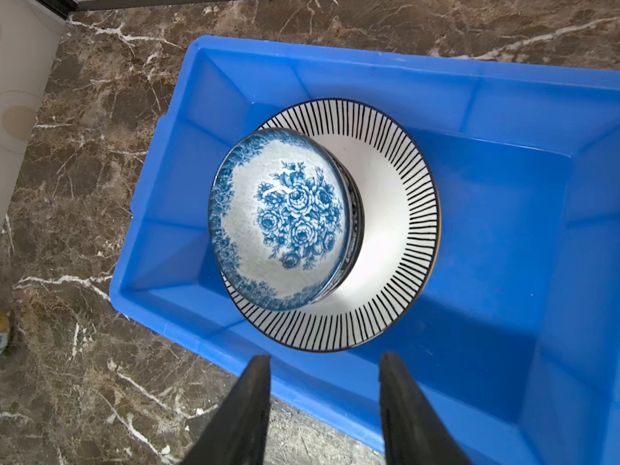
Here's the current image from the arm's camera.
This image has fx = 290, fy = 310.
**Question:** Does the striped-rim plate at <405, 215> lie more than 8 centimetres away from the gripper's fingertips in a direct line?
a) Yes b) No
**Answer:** a

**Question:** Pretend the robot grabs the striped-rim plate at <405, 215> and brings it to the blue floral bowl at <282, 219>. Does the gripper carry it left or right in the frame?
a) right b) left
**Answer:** b

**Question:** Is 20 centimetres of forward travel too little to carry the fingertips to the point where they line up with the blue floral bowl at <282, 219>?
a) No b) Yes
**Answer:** a

